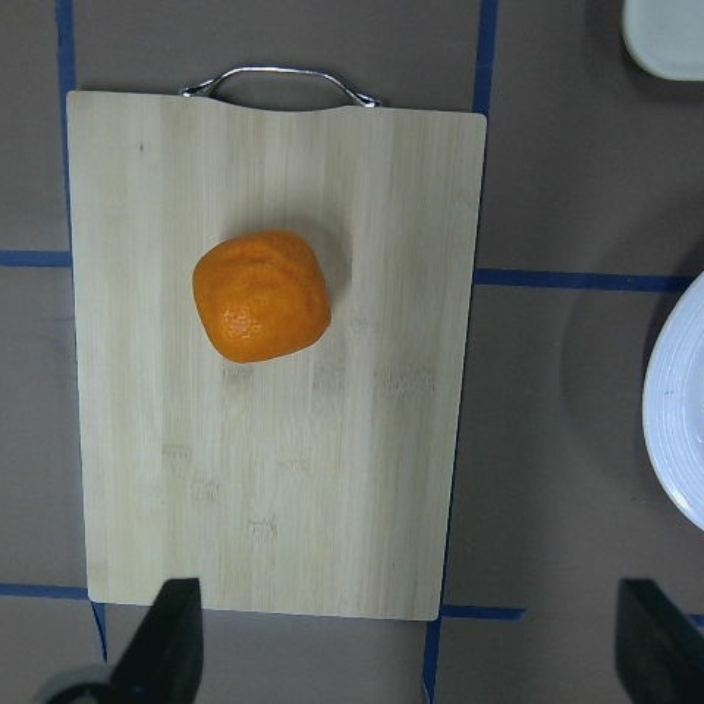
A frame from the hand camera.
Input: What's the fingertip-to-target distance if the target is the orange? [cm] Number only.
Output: 21.9
